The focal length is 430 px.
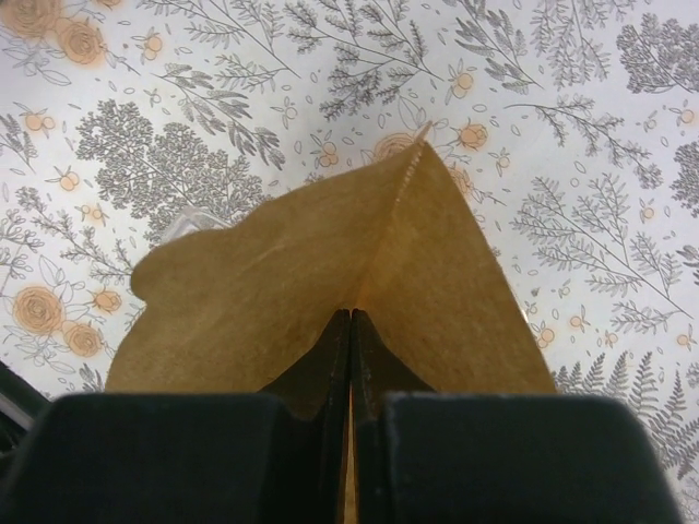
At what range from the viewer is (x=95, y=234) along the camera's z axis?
322mm

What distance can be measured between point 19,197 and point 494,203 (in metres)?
0.356

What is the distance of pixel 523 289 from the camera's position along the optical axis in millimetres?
329

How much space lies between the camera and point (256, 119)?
30.7cm

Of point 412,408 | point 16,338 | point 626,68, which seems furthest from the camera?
point 16,338

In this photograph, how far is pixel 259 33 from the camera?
29.7 centimetres

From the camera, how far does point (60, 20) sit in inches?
11.65

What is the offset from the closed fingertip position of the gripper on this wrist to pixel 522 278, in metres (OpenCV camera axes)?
(0.131, -0.010, 0.178)

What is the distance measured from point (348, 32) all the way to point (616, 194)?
22.9 centimetres

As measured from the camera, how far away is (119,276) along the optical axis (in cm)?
32.8

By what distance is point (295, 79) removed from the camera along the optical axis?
0.992ft

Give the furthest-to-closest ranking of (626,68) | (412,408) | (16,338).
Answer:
(16,338) → (626,68) → (412,408)

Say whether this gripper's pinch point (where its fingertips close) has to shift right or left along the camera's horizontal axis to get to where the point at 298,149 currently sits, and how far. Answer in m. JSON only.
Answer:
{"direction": "left", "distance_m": 0.038}

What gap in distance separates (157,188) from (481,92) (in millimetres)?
246

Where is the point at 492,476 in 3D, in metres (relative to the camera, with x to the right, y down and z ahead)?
(0.010, 0.014, 0.029)

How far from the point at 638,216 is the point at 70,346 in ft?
1.485

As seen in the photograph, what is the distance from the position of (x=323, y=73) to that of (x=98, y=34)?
160mm

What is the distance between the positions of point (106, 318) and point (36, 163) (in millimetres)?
126

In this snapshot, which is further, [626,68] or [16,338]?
[16,338]

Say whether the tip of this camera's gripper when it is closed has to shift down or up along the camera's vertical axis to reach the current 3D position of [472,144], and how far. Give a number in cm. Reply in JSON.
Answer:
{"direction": "up", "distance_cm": 10.8}

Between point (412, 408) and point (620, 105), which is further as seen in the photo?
point (620, 105)

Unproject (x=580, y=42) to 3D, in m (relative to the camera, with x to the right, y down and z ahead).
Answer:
(0.160, -0.158, 0.298)

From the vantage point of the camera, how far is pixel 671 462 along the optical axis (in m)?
0.355

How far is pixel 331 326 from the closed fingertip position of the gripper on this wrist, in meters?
0.028

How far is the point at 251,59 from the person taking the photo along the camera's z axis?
0.300 metres

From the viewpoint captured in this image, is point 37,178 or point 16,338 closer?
point 37,178

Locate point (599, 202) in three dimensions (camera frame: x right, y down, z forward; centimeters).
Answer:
(18.3, -4.8, 31.7)
